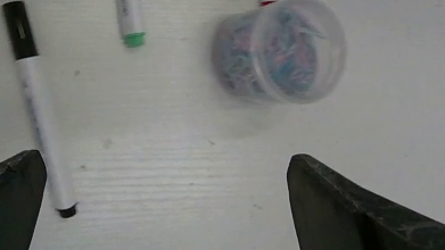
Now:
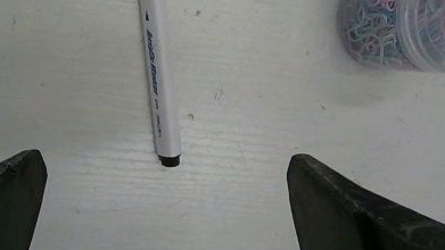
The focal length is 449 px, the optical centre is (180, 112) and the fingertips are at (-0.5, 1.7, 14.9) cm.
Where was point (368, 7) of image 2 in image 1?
[232, 50]
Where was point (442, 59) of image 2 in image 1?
[306, 88]
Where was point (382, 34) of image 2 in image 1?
[246, 73]
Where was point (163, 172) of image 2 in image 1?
[63, 222]
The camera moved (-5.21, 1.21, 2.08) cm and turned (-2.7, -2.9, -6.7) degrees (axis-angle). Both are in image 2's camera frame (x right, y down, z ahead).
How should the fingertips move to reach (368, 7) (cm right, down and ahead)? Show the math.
Same point in image 1: (232, 50)
Lens distortion: small
Without the rotation = (232, 50) rotated by (2.7, 2.9, 6.7) degrees = (264, 36)
Disparity in x = 264 - 368 = -104 px
Pixels from centre = 264 - 180 = 84 px
Depth = (focal length * move right - pixels from centre * move ahead) / disparity = (449 * (-5.21) - 84 * 2.08) / (-104) = (-2339.29 - 174.72) / (-104) = -2514.01 / (-104) = 24.2 cm
Right of the camera = (x - centre x) * depth / focal length = (368 - 180) * 24.2 / 449 = 10.1 cm
Down from the camera = (y - centre y) * depth / focal length = (7 - 112) * 24.2 / 449 = -5.7 cm
Offset = (right, down, depth) - fingertips = (10.1, -5.7, 24.2) - (-0.5, 1.7, 14.9) = (10.6, -7.4, 9.3) cm
Between the fingers? no
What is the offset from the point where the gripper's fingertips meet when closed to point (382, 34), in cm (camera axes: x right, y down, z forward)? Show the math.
Same point in image 1: (246, 73)
Lens distortion: small
Without the rotation = (246, 73) rotated by (2.7, 2.9, 6.7) degrees = (275, 61)
Disparity in x = 275 - 382 = -107 px
Pixels from centre = 275 - 180 = 95 px
Depth = (focal length * move right - pixels from centre * move ahead) / disparity = (449 * (-5.21) - 95 * 2.08) / (-107) = (-2339.29 - 197.6) / (-107) = -2536.89 / (-107) = 23.7 cm
Right of the camera = (x - centre x) * depth / focal length = (382 - 180) * 23.7 / 449 = 10.7 cm
Down from the camera = (y - centre y) * depth / focal length = (34 - 112) * 23.7 / 449 = -4.1 cm
Offset = (right, down, depth) - fingertips = (10.7, -4.1, 23.7) - (-0.5, 1.7, 14.9) = (11.2, -5.8, 8.8) cm
Between the fingers? no
